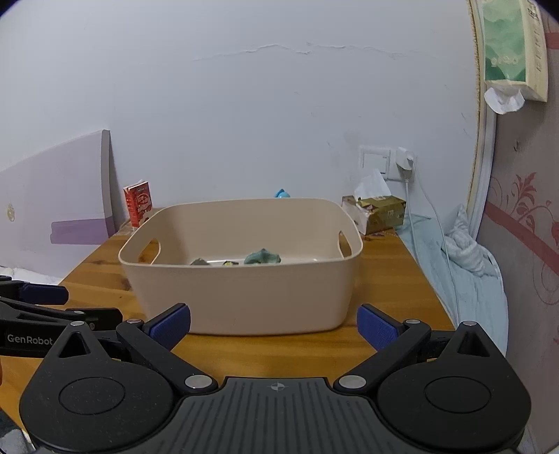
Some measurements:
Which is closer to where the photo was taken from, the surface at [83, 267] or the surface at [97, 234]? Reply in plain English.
The surface at [83, 267] is nearer the lens.
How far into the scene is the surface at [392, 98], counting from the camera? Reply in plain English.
22.7 inches from the camera.
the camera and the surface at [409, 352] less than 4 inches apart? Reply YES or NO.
YES
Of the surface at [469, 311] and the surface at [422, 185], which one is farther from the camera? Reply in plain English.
That's the surface at [422, 185].
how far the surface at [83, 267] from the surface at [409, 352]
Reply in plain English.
They're about 24.6 inches apart.
